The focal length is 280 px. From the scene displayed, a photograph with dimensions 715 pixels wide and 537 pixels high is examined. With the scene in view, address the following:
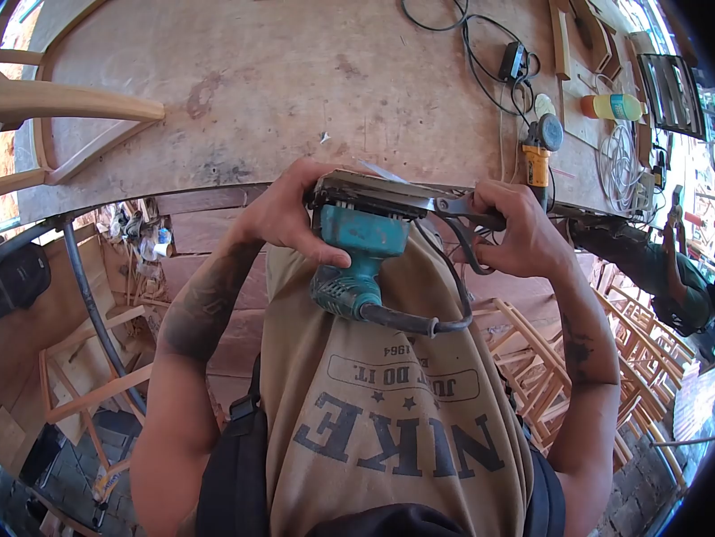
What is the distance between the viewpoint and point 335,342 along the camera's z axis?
26.2 centimetres

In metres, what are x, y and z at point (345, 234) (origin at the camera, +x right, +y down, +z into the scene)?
(-0.011, -0.029, 0.241)

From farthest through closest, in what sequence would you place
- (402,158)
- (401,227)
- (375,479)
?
(402,158) > (401,227) > (375,479)

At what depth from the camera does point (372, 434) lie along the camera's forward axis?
18.3cm

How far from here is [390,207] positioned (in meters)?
0.249

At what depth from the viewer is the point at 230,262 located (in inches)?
11.39

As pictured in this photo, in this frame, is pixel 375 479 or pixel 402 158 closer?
pixel 375 479

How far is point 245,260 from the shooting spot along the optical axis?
0.305m

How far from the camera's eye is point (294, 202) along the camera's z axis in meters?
0.250

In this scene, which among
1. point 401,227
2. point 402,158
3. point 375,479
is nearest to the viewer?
point 375,479

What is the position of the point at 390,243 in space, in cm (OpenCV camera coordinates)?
(3.1, -2.3, 25.7)

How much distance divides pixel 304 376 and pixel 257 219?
0.158 m

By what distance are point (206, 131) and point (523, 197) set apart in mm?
567

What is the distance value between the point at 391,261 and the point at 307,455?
0.796 feet

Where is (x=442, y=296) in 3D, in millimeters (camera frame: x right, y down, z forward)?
(93, 30, 290)

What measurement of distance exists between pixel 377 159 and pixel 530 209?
370 mm

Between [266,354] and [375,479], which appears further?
[266,354]

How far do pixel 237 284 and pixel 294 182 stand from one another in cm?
15.6

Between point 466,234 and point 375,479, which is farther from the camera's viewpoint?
point 466,234

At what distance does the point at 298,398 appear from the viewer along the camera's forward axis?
0.199 meters

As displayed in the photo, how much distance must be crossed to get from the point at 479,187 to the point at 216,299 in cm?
32.9

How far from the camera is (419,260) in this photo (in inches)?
13.06

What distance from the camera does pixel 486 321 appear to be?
1.723m
